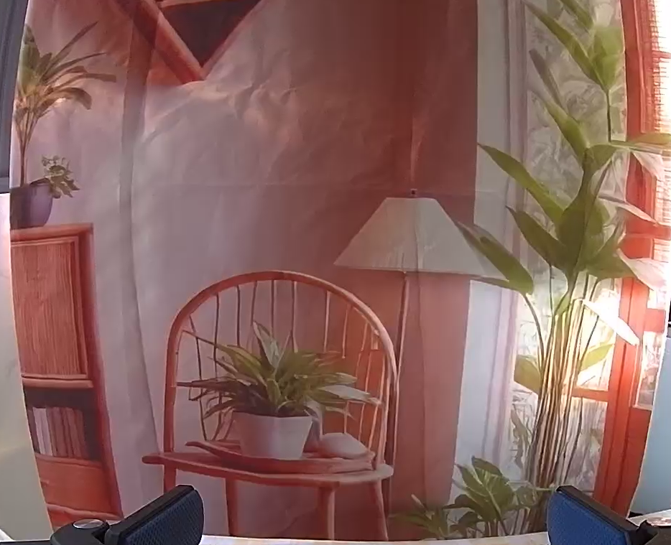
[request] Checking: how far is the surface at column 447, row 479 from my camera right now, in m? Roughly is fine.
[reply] 0.91 m.
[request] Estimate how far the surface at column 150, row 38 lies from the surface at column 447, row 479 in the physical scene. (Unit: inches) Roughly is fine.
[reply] 38 in.
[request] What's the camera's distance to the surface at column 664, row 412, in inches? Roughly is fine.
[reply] 39 in.
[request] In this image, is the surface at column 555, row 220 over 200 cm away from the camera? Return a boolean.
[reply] False
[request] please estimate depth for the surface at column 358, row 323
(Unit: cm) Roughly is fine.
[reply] 88 cm.
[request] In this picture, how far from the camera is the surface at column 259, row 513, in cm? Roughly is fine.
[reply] 93 cm.
